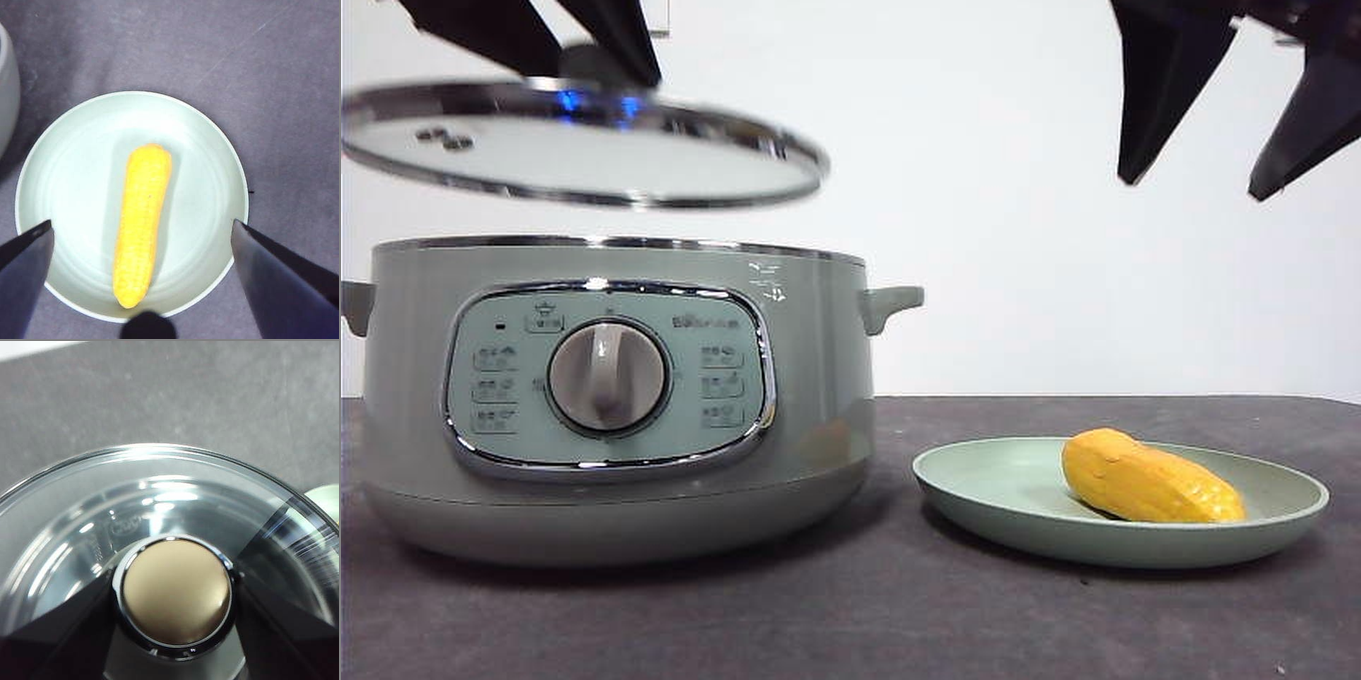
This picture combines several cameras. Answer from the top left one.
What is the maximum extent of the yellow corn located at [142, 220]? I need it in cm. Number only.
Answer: 13.4
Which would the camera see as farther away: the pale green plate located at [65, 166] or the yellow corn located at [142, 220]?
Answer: pale green plate
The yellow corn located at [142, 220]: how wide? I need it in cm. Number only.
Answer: 3.2
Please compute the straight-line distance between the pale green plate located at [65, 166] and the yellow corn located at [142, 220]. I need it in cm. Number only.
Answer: 9.8
